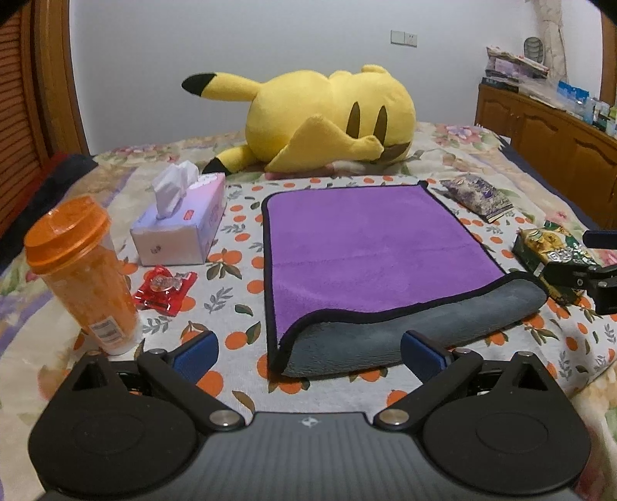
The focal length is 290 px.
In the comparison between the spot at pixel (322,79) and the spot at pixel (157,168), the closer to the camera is the spot at pixel (322,79).
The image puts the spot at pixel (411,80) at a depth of 1.396 m.
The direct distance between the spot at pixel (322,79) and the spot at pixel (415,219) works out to 0.387 m.
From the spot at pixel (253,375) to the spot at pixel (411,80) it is 1.816 m.
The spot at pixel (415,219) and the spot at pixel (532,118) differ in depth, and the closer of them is the spot at pixel (415,219).
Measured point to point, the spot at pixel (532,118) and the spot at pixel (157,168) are 1.753 m apart.
